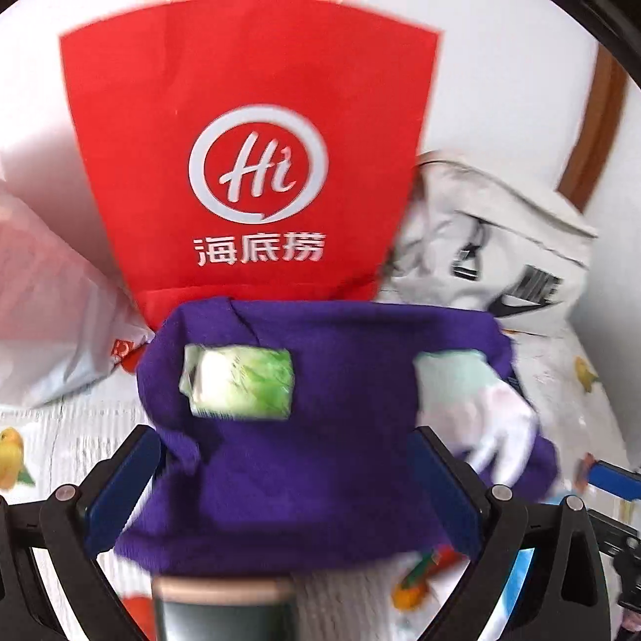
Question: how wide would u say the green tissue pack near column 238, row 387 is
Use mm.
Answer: 58

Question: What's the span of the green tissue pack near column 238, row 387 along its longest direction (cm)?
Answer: 8.5

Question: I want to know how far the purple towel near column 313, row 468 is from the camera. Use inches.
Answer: 8.4

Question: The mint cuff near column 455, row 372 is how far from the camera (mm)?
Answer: 231

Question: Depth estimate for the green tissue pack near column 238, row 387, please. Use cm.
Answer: 22.0

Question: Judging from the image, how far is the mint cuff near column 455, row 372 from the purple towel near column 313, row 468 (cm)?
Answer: 14.5

